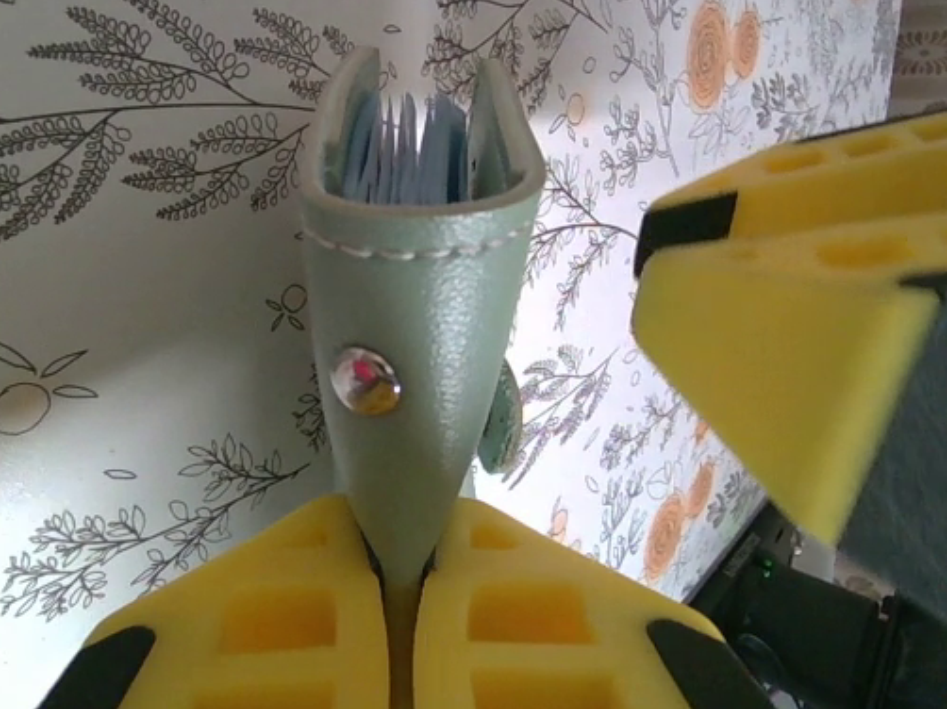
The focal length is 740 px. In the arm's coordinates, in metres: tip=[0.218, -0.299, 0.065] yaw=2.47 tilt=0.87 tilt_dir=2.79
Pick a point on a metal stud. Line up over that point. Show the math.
Metal stud: at (365, 376)
Going straight down, the gripper lands at: (179, 434)
Gap right in the image ≈ -0.020 m, ignoring height (the point only appears right of the landing spot because of the viewpoint)
Gap up in the image ≈ 0.031 m
Image right, in the arm's axes = (cos(yaw), sin(yaw)) = (cos(2.47), sin(2.47)) = (-0.783, 0.622)
Image up, in the arm's axes = (-sin(yaw), cos(yaw)) = (-0.622, -0.783)
Move = gap right × image right + gap up × image up = -0.020 × (-0.783, 0.622) + 0.031 × (-0.622, -0.783) = (-0.004, -0.037) m
Goal = tip + move = (0.218, -0.299) + (-0.004, -0.037) = (0.214, -0.336) m
Length of the move = √((-0.004)² + (-0.037)²) = 0.037 m
Lined up to begin with (within 0.02 m)? 0.037 ≥ 0.02, so no
